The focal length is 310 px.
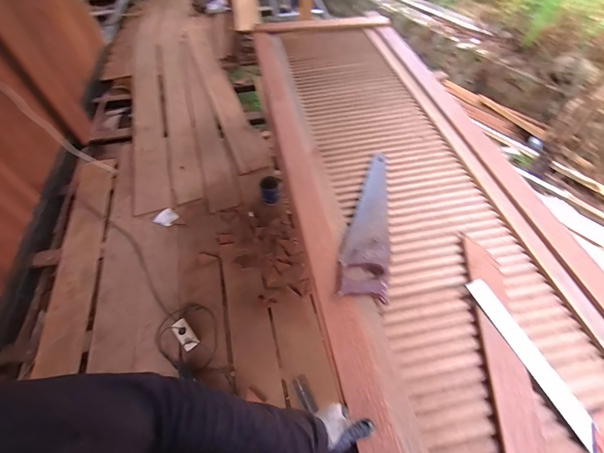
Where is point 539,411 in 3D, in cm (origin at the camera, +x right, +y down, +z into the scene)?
(39.6, 30.7, 51.8)

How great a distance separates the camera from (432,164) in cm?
88.1

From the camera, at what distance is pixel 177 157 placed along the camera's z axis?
2.075 metres

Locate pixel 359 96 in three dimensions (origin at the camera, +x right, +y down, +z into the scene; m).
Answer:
(0.207, -0.469, 1.119)

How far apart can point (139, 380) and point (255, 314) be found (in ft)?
3.700

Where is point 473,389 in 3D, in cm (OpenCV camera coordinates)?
(29.9, 28.5, 54.3)

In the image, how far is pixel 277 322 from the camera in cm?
145.5

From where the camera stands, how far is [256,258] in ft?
5.215

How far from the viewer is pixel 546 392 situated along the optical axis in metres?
0.532

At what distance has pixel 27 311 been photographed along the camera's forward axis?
5.143ft

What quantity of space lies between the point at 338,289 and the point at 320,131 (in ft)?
1.790

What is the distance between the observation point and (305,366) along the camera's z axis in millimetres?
1447

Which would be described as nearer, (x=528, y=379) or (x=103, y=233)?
(x=528, y=379)

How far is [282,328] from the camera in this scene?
145.8cm

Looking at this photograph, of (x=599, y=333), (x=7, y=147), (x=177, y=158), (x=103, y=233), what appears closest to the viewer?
(x=599, y=333)

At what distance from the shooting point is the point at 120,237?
1701mm

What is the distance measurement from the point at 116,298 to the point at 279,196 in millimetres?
945

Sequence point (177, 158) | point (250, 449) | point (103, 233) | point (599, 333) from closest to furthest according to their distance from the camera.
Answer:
point (250, 449), point (599, 333), point (103, 233), point (177, 158)

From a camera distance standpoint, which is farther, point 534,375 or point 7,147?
point 7,147

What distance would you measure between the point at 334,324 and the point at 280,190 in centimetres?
119.4

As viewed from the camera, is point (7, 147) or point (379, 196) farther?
point (7, 147)

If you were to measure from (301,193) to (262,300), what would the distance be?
813 millimetres

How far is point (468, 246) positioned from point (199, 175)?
5.450 ft
